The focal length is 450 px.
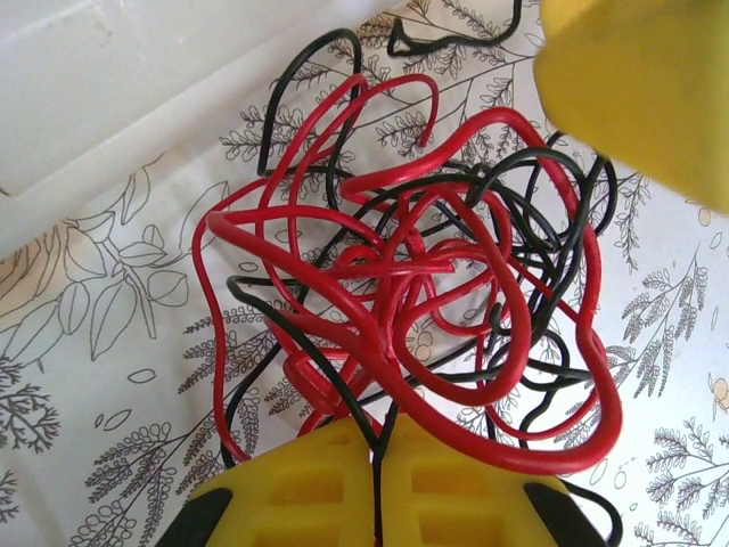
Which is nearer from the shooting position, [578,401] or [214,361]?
[214,361]

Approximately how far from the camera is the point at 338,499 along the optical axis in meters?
0.063

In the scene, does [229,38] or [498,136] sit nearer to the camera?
[229,38]

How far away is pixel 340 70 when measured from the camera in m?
0.126

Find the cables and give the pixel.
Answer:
(410, 285)

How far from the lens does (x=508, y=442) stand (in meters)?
0.138

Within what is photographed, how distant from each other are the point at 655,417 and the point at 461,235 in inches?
4.24

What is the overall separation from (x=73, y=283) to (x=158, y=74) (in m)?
0.052

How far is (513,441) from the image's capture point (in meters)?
0.139

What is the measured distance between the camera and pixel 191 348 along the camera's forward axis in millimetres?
104

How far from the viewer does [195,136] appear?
10.9 cm

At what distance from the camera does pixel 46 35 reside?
0.197ft

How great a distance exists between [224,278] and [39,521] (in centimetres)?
6.2

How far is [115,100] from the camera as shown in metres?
0.069

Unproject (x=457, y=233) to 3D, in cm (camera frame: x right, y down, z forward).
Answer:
(2.7, -1.3, 13.7)

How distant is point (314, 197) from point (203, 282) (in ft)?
0.120

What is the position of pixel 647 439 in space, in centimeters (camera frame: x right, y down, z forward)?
(10.4, 6.2, 16.4)
